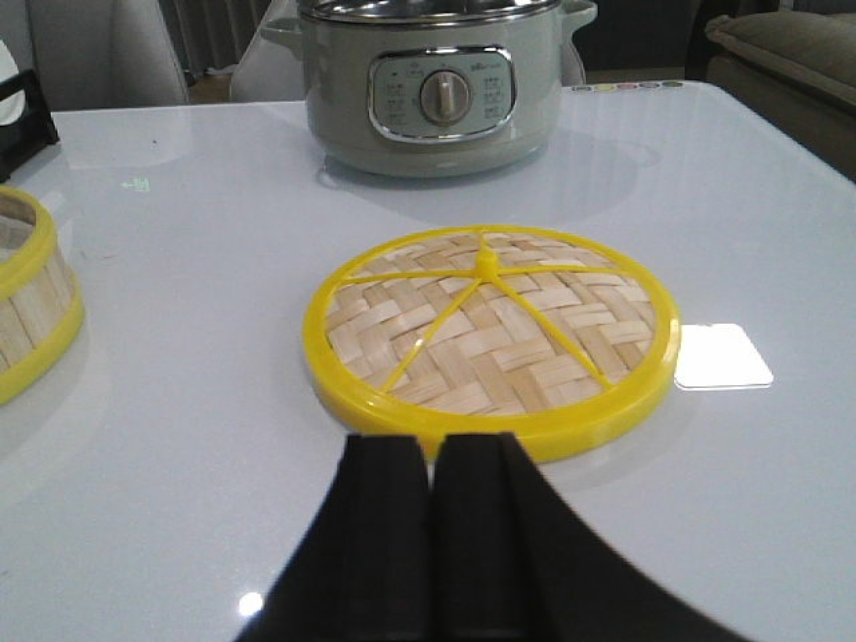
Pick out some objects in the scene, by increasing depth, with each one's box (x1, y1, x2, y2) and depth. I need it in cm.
yellow woven basket lid: [304, 226, 679, 461]; 34.5 cm
white paper card: [674, 324, 774, 391]; 38.3 cm
yellow woven basket: [0, 187, 83, 404]; 38.9 cm
gray chair: [230, 0, 584, 102]; 90.2 cm
gray chair: [0, 0, 189, 111]; 93.2 cm
brown cushion: [706, 11, 856, 111]; 125.7 cm

